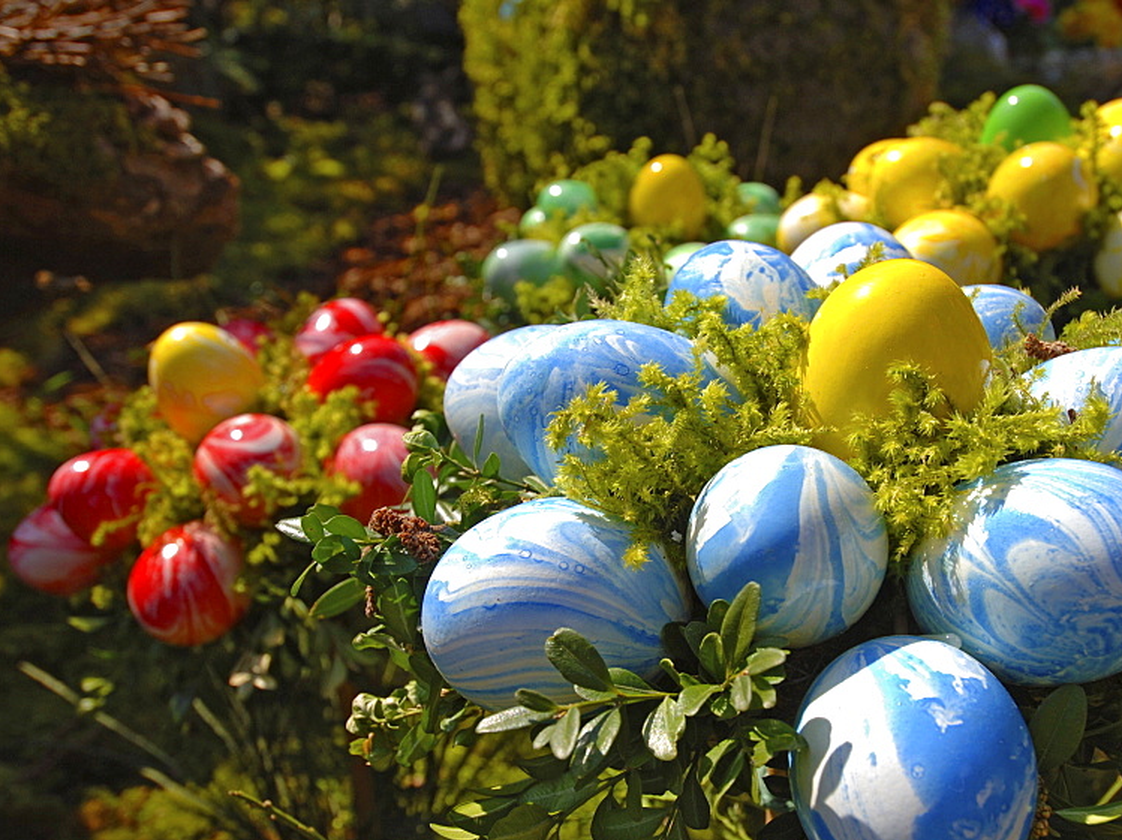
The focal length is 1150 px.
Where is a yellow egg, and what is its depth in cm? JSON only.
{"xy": [889, 339], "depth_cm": 27.0}
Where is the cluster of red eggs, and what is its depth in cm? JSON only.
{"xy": [229, 460], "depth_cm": 40.0}
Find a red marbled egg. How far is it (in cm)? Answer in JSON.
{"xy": [187, 586], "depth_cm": 39.1}
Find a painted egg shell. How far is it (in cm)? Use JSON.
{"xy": [1053, 572], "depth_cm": 24.4}
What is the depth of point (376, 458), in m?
0.40
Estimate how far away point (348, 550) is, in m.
0.28
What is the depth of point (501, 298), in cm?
50.9
